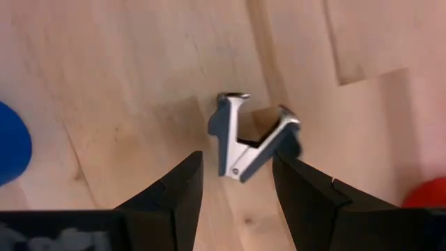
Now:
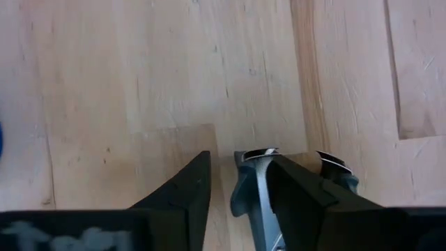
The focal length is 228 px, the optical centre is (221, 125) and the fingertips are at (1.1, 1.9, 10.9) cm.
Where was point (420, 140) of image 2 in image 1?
[354, 84]
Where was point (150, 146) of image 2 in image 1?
[149, 121]
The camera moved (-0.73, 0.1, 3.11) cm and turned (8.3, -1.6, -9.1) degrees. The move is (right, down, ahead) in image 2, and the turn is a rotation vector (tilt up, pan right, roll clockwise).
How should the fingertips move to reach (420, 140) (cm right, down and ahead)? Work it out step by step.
Same point in image 1: (354, 84)
Lens distortion: small
Corrected for the turn = (354, 84) rotated by (-8.3, 1.6, 9.1) degrees = (364, 139)
Shift in x = 364 - 420 = -56 px
Pixels from centre = 364 - 221 = 143 px
Depth = (focal length · move right - pixels from centre · move ahead) / shift = (228 · (-0.73) - 143 · 3.11) / (-56) = (-166.44 - 444.73) / (-56) = -611.17 / (-56) = 10.9 cm
Right of the camera = (x - centre x) · depth / focal length = (420 - 221) · 10.9 / 228 = 9.5 cm
Down from the camera = (y - centre y) · depth / focal length = (140 - 125) · 10.9 / 228 = 0.7 cm
Offset = (right, down, depth) - fingertips = (9.5, 0.7, 10.9) - (1.1, 1.9, 10.9) = (8.4, -1.2, 0.0) cm
Would closing now pinch that exact spot? no
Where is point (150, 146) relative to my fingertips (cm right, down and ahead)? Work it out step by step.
Same point in image 1: (149, 121)
Lens distortion: small
Corrected for the turn = (149, 121) rotated by (-8.3, 1.6, 9.1) degrees = (155, 143)
Shift in x = 155 - 150 = 5 px, too small to triangulate
Estimated depth ≈ 11.3 cm
Right of the camera = (x - centre x) · depth / focal length = (150 - 221) · 11.3 / 228 = -3.5 cm
Down from the camera = (y - centre y) · depth / focal length = (146 - 125) · 11.3 / 228 = 1.0 cm
Offset = (right, down, depth) - fingertips = (-3.5, 1.0, 11.3) - (1.1, 1.9, 10.9) = (-4.6, -0.9, 0.4) cm
Would closing now pinch that exact spot? maybe
